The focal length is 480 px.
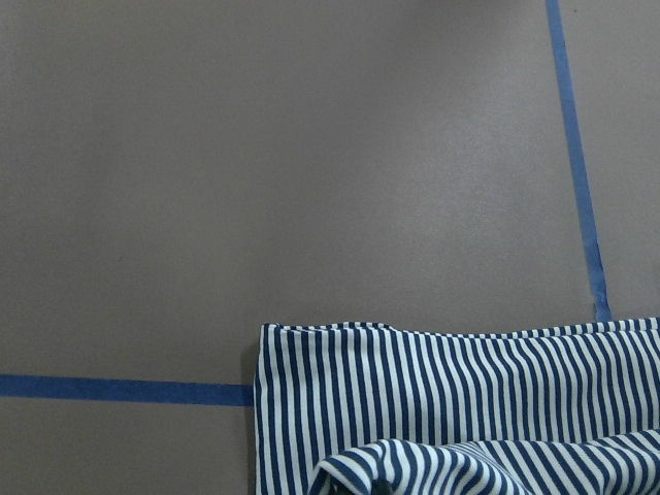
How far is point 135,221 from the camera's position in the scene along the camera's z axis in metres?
0.256

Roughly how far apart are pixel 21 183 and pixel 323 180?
0.535 ft

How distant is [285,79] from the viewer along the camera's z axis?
296 millimetres

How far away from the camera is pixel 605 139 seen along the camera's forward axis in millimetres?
309

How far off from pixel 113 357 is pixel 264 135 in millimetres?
145

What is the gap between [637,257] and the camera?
284 millimetres

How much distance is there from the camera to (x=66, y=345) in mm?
232

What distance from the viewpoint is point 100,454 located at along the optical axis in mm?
219

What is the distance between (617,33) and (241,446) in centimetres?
36.7

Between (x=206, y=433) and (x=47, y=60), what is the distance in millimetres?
234

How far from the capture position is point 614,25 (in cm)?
34.2

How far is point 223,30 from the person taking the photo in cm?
30.3

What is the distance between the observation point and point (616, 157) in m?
0.305

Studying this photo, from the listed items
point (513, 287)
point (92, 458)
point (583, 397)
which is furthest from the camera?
point (513, 287)

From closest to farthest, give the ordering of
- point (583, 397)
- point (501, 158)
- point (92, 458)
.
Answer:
point (92, 458) → point (583, 397) → point (501, 158)

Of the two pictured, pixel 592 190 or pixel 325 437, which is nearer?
pixel 325 437

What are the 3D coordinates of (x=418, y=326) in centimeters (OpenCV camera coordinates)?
(4.7, 4.1, 25.6)

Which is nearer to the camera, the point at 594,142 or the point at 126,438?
the point at 126,438

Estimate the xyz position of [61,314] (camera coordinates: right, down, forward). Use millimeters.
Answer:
(-133, 32, 237)

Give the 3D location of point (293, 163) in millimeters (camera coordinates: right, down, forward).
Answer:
(-22, -50, 278)

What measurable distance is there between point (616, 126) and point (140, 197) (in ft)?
0.983

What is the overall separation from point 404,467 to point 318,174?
6.34 inches
